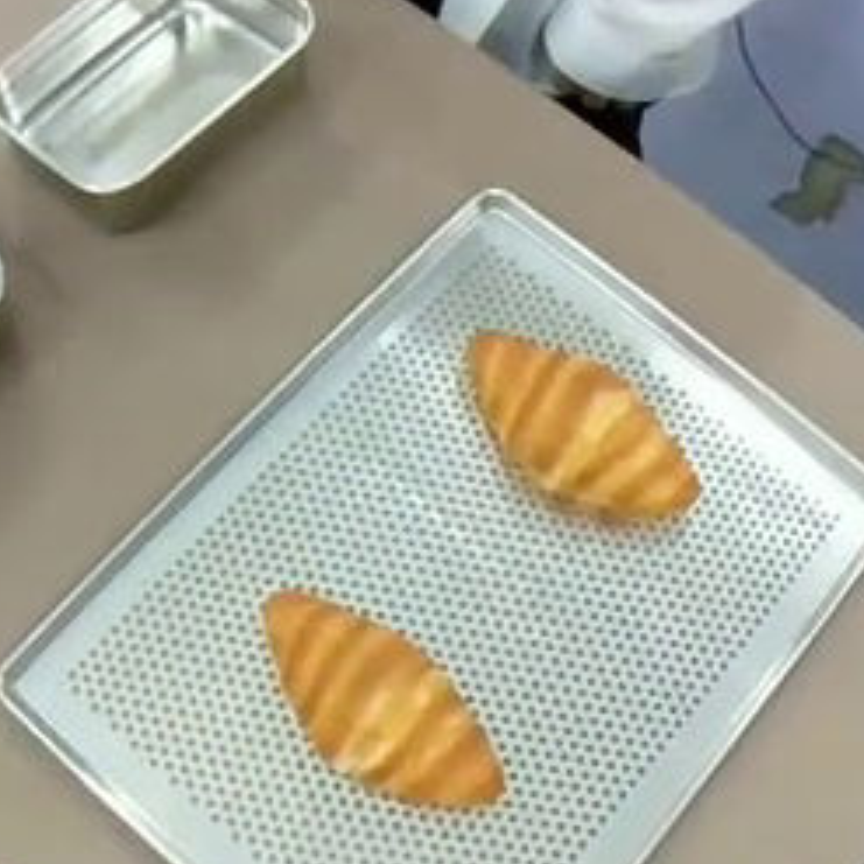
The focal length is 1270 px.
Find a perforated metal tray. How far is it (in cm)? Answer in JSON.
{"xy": [610, 655], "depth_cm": 65.4}
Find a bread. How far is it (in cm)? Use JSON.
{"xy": [386, 711], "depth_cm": 59.1}
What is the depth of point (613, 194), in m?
0.748
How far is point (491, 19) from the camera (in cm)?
84.8
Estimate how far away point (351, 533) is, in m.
0.667
